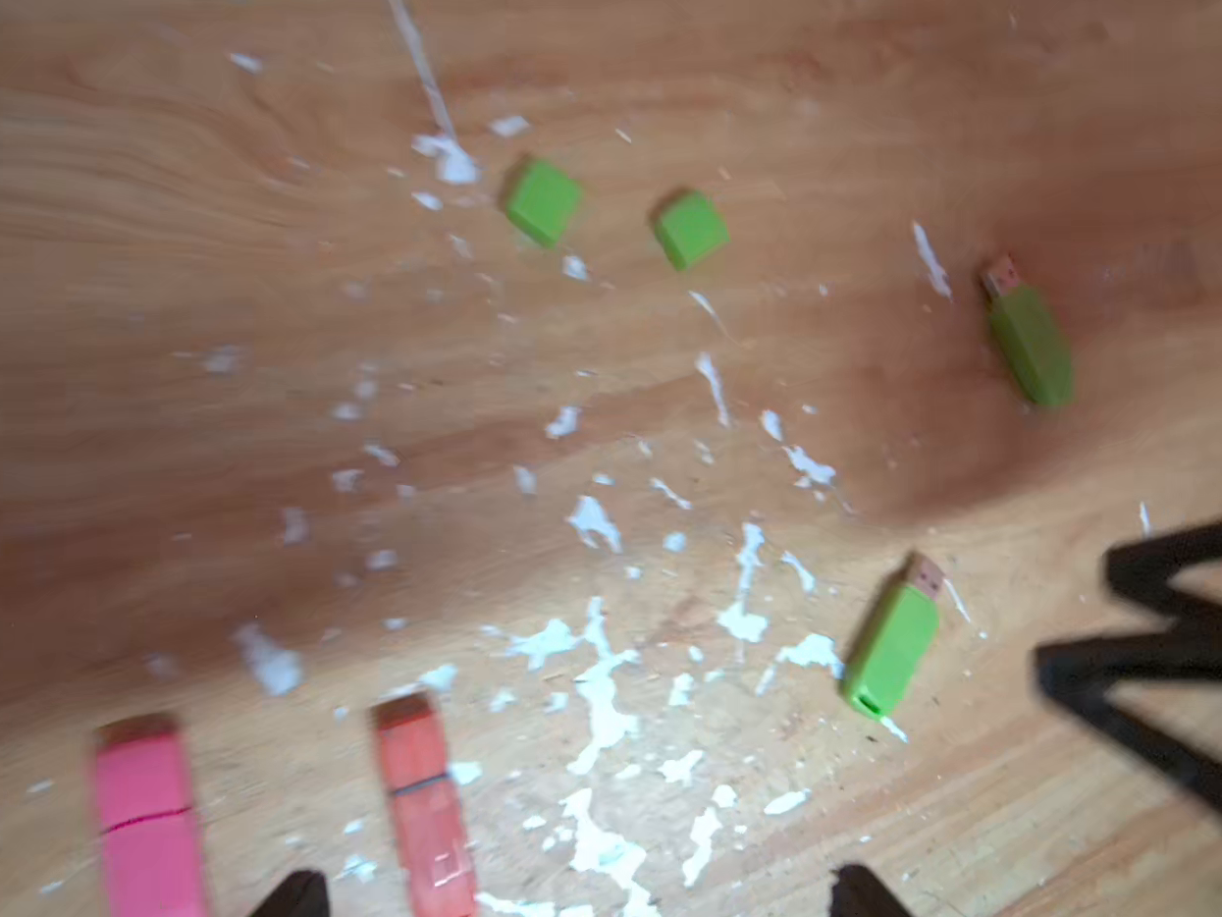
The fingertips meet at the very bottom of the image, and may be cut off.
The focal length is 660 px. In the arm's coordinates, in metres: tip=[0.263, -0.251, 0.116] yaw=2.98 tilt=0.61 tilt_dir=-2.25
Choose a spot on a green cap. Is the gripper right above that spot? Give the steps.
Green cap: pixel (542, 199)
Spot straight below the gripper: (466, 737)
Gap right in the picture ~ 0.020 m
Gap up in the picture ~ 0.146 m
Picture right, in the arm's axes = (cos(yaw), sin(yaw)) = (cos(2.98), sin(2.98)) = (-0.987, 0.161)
Picture up, in the arm's axes = (-sin(yaw), cos(yaw)) = (-0.161, -0.987)
Move = gap right * picture right + gap up * picture up = 0.020 * (-0.987, 0.161) + 0.146 * (-0.161, -0.987) = (-0.043, -0.141) m
New position = tip + move = (0.263, -0.251) + (-0.043, -0.141) = (0.220, -0.392) m
Length of the move = sqrt((-0.043)**2 + (-0.141)**2) = 0.147 m
Lined up (within 0.02 m)? 0.147 >= 0.02, so no
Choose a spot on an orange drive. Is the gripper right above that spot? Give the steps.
Orange drive: pixel (426, 828)
Spot straight below the gripper: (466, 737)
Gap right in the picture ~ -0.012 m
Gap up in the picture ~ -0.019 m
Picture right, in the arm's axes = (cos(yaw), sin(yaw)) = (cos(2.98), sin(2.98)) = (-0.987, 0.161)
Picture up, in the arm's axes = (-sin(yaw), cos(yaw)) = (-0.161, -0.987)
Move = gap right * picture right + gap up * picture up = -0.012 * (-0.987, 0.161) + (-0.019) * (-0.161, -0.987) = (0.015, 0.017) m
New position = tip + move = (0.263, -0.251) + (0.015, 0.017) = (0.278, -0.234) m
Length of the move = sqrt(0.015**2 + 0.017**2) = 0.023 m
Lined up (within 0.02 m)? 0.023 >= 0.02, so no
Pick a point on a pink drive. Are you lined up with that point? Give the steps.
Pink drive: pixel (150, 858)
Spot straight below the gripper: (466, 737)
Gap right in the picture ~ -0.077 m
Gap up in the picture ~ -0.020 m
Picture right, in the arm's axes = (cos(yaw), sin(yaw)) = (cos(2.98), sin(2.98)) = (-0.987, 0.161)
Picture up, in the arm's axes = (-sin(yaw), cos(yaw)) = (-0.161, -0.987)
Move = gap right * picture right + gap up * picture up = -0.077 * (-0.987, 0.161) + (-0.020) * (-0.161, -0.987) = (0.079, 0.007) m
New position = tip + move = (0.263, -0.251) + (0.079, 0.007) = (0.342, -0.244) m
Length of the move = sqrt(0.079**2 + 0.007**2) = 0.079 m
Lined up (within 0.02 m)? 0.079 >= 0.02, so no
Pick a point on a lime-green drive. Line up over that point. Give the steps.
Lime-green drive: pixel (890, 643)
Spot straight below the gripper: (466, 737)
Gap right in the picture ~ 0.144 m
Gap up in the picture ~ 0.020 m
Picture right, in the arm's axes = (cos(yaw), sin(yaw)) = (cos(2.98), sin(2.98)) = (-0.987, 0.161)
Picture up, in the arm's axes = (-sin(yaw), cos(yaw)) = (-0.161, -0.987)
Move = gap right * picture right + gap up * picture up = 0.144 * (-0.987, 0.161) + 0.020 * (-0.161, -0.987) = (-0.145, 0.003) m
New position = tip + move = (0.263, -0.251) + (-0.145, 0.003) = (0.118, -0.248) m
Length of the move = sqrt((-0.145)**2 + 0.003**2) = 0.145 m
Lined up already (within 0.02 m)? 0.145 >= 0.02, so no
